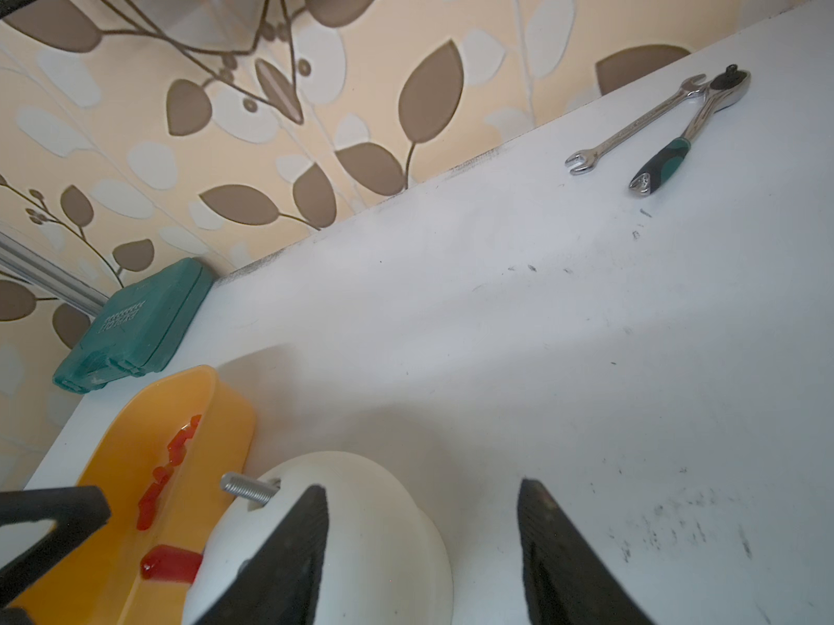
[request] In image space from the wrist cam, does the gripper go up or down toward the yellow tray at (94, 589)?
[reply] down
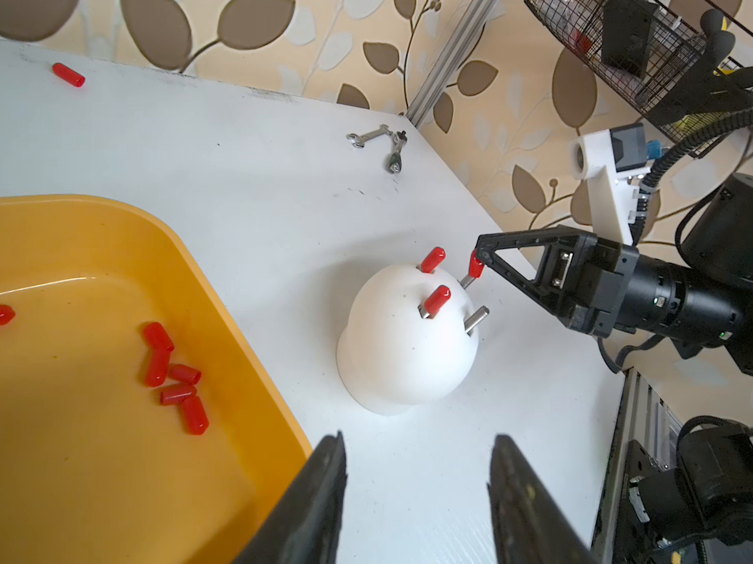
[request] In image space from the wrist cam, does the gripper go up or down toward the yellow tray at (71, 473)?
[reply] down
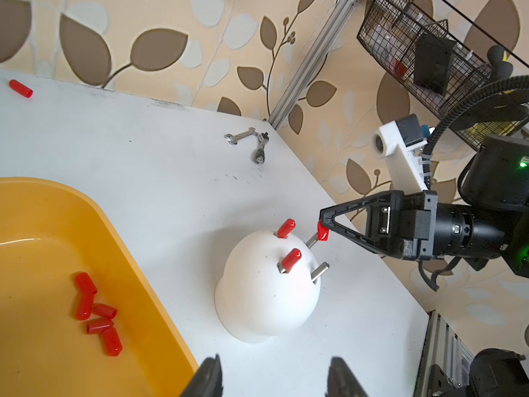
[request] In image space from the wrist cam, does the gripper go up or down toward the yellow tray at (19, 385)?
[reply] down
